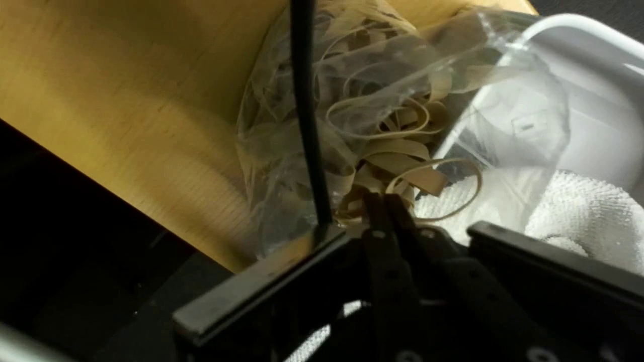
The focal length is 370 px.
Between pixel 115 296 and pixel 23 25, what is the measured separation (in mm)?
1532

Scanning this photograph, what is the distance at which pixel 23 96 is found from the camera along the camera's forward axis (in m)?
0.41

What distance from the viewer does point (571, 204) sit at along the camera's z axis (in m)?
0.32

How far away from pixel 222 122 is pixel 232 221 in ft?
0.45

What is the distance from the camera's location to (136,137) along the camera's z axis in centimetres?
43.0

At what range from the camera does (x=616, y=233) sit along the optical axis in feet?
1.03

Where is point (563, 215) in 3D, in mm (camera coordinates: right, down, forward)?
(217, 30, 332)

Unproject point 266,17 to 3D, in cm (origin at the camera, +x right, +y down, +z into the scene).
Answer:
(-5.3, -15.8, 35.4)

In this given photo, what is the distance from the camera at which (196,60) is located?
14.97 inches

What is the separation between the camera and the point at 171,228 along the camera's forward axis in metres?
0.49

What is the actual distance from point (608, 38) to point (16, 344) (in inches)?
21.69

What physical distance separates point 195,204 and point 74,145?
15.5 cm

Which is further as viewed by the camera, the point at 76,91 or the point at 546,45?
the point at 76,91

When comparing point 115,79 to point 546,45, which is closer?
point 546,45

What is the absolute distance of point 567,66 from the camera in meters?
0.34

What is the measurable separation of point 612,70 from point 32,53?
0.57m

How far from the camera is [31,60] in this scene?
0.39 meters

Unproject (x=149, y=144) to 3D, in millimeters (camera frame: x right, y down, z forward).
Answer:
(-203, -45, 434)

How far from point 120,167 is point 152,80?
125mm

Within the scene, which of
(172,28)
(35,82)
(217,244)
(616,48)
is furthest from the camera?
(217,244)

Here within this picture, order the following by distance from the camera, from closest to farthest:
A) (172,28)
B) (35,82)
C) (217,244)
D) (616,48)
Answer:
1. (616,48)
2. (172,28)
3. (35,82)
4. (217,244)

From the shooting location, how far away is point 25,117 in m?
0.43

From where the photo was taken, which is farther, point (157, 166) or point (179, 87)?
point (157, 166)
